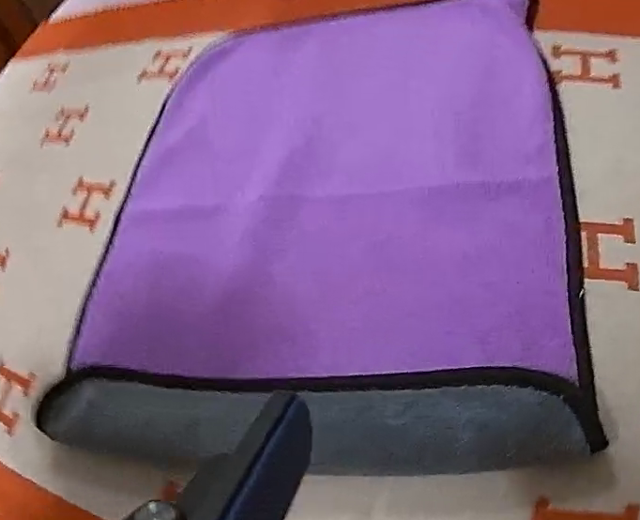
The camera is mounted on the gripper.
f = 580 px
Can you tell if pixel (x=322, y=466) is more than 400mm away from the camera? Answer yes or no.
No.
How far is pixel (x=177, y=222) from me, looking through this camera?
358mm, roughly.
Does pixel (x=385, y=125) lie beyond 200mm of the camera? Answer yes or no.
Yes.
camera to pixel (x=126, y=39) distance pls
About 533mm from the camera.
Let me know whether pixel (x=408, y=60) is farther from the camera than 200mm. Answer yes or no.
Yes.
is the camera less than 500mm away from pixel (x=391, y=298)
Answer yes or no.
Yes.
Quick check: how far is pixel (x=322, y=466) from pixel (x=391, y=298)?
Around 90mm.
